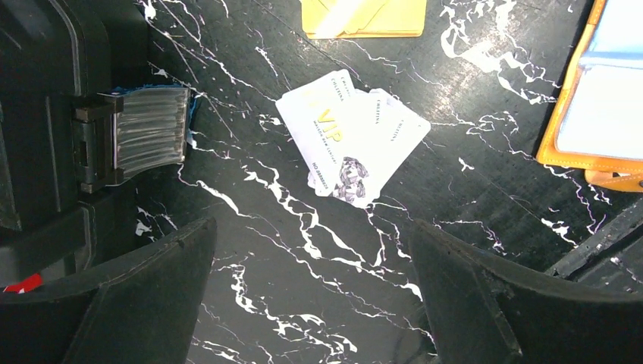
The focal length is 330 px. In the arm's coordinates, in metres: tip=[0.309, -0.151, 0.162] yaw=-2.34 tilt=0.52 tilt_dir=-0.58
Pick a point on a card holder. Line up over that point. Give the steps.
Card holder: at (601, 167)
Spot straight below the gripper: (329, 152)
Offset right in the picture ≈ 0.216 m
Offset up in the picture ≈ -0.008 m
Picture right, in the arm's axes = (cos(yaw), sin(yaw)) = (cos(-2.34), sin(-2.34)) = (-0.696, -0.718)
Picture up, in the arm's axes = (-sin(yaw), cos(yaw)) = (0.718, -0.696)
Move = offset right · picture right + offset up · picture up = 0.216 · (-0.696, -0.718) + (-0.008) · (0.718, -0.696) = (-0.156, -0.150) m
New position = tip + move = (0.309, -0.151) + (-0.156, -0.150) = (0.153, -0.301) m
Length of the move = √((-0.156)² + (-0.150)²) = 0.216 m
Lined up to begin with (within 0.02 m)? 0.216 ≥ 0.02, so no
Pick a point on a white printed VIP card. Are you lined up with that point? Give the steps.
White printed VIP card: at (306, 105)
Spot straight below the gripper: (329, 152)
Offset right in the picture ≈ -0.017 m
Offset up in the picture ≈ 0.036 m
Picture right, in the arm's axes = (cos(yaw), sin(yaw)) = (cos(-2.34), sin(-2.34)) = (-0.696, -0.718)
Picture up, in the arm's axes = (-sin(yaw), cos(yaw)) = (0.718, -0.696)
Move = offset right · picture right + offset up · picture up = -0.017 · (-0.696, -0.718) + 0.036 · (0.718, -0.696) = (0.038, -0.013) m
New position = tip + move = (0.309, -0.151) + (0.038, -0.013) = (0.347, -0.164) m
Length of the move = √(0.038² + (-0.013)²) = 0.040 m
Lined up (within 0.02 m)? 0.040 ≥ 0.02, so no
